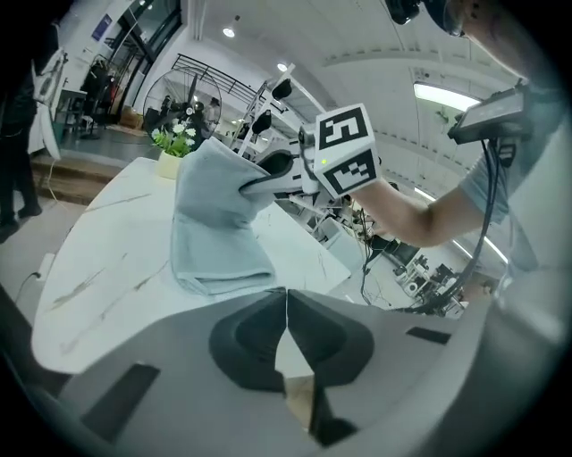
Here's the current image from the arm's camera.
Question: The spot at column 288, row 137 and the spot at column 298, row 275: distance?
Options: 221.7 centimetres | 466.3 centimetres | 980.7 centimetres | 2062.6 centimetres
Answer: 221.7 centimetres

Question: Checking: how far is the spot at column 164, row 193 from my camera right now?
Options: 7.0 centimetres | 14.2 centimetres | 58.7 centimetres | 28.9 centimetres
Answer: 28.9 centimetres

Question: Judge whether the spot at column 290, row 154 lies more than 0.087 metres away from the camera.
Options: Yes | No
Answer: Yes

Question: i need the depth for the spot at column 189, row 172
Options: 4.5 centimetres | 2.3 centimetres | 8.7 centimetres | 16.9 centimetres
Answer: 16.9 centimetres

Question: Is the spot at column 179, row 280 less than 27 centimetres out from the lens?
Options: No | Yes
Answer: Yes

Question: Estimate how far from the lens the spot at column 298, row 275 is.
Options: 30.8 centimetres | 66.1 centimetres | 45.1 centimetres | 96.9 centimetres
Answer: 30.8 centimetres

